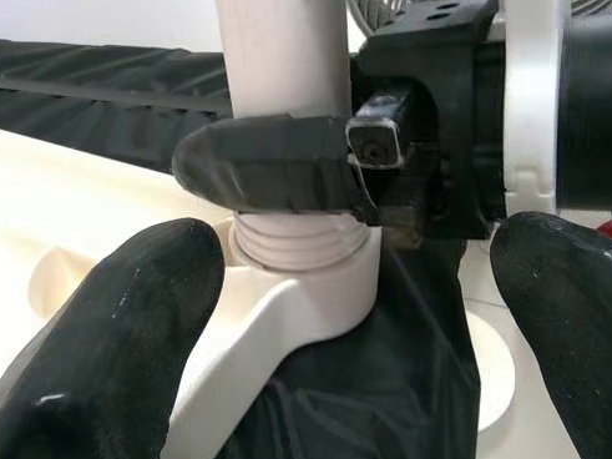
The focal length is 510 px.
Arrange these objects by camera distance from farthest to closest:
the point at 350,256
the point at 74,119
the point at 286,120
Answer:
1. the point at 74,119
2. the point at 350,256
3. the point at 286,120

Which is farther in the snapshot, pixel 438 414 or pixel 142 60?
pixel 142 60

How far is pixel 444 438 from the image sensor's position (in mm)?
153

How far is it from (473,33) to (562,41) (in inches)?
0.75

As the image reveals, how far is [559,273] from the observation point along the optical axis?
0.257 ft

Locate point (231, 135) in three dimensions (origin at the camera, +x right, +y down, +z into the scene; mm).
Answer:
(-21, -26, 140)

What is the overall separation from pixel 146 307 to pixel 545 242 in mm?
64

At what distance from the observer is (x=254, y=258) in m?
0.170

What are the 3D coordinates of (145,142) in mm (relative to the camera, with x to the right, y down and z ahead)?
(-95, -51, 299)

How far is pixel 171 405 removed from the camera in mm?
79

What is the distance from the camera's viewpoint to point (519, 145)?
10.4 cm

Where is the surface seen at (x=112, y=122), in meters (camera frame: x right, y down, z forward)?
(-0.124, -0.068, 0.324)

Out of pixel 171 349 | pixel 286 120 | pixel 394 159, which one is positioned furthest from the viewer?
pixel 286 120

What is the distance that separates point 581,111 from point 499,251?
0.038 m

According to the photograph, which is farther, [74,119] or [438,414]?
[74,119]

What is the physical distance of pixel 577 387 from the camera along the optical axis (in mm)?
74

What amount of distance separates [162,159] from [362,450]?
19.4cm

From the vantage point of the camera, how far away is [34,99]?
36.0 centimetres

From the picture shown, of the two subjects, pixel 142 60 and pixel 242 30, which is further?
pixel 142 60

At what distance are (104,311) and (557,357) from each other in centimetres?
6.8

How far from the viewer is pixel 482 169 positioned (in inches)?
4.55

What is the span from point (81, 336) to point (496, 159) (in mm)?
91

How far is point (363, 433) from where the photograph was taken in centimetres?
14.9
